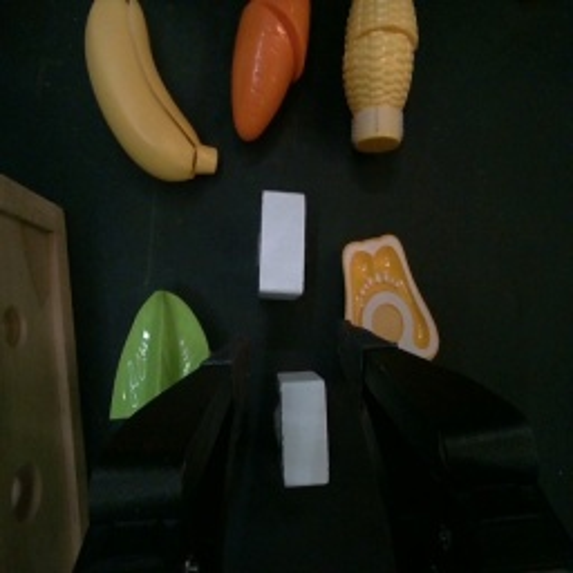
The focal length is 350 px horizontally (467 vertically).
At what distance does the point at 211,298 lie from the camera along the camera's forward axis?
7.47 inches

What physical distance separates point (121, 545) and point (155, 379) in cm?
9.2

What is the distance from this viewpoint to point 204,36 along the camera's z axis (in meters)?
0.199

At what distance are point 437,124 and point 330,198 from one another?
7.3cm

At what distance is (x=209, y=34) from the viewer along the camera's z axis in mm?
200

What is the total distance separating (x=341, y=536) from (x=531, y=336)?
0.138 meters

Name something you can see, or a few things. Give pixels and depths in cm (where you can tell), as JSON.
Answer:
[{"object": "orange slice", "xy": [388, 298], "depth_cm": 17.8}, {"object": "banana", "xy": [148, 95], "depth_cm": 17.0}, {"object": "wooden box", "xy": [32, 359]}, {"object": "black table", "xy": [482, 202], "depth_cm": 20.3}, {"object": "corn cob", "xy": [379, 72], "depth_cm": 17.4}, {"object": "carrot", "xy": [267, 63], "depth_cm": 17.1}]

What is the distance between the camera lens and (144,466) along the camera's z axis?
0.233 feet

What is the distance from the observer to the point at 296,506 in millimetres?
186

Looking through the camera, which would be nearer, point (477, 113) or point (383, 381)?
point (383, 381)

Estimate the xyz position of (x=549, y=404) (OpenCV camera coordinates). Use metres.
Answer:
(0.155, 0.049, 0.198)

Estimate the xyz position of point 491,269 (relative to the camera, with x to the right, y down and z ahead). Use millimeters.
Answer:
(122, -9, 201)

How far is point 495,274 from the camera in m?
0.201

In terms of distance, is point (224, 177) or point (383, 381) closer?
point (383, 381)

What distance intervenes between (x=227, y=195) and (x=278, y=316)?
0.058 m

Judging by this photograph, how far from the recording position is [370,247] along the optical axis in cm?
18.2

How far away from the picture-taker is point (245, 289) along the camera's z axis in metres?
0.191
